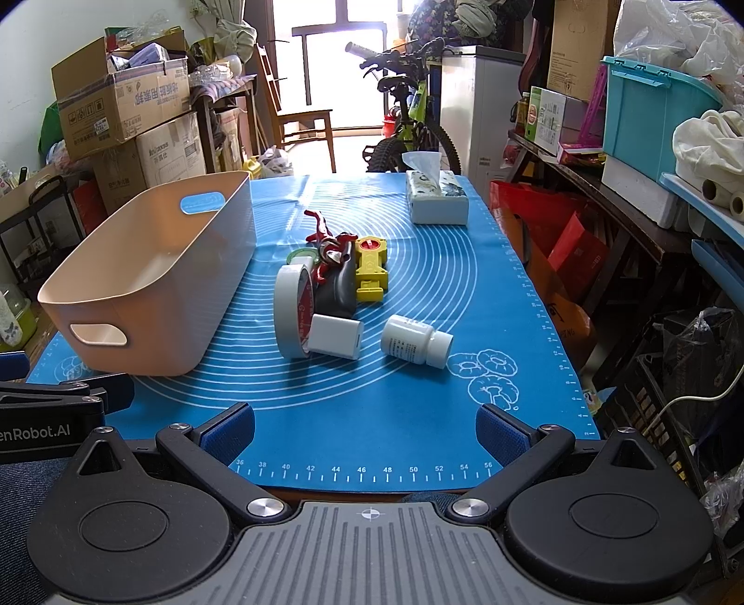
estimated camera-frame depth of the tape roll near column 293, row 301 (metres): 0.279
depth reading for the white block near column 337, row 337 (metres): 0.309
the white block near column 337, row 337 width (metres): 0.046
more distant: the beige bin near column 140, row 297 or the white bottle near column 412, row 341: white bottle
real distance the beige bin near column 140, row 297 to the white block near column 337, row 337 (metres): 0.174
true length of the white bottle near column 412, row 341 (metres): 0.061
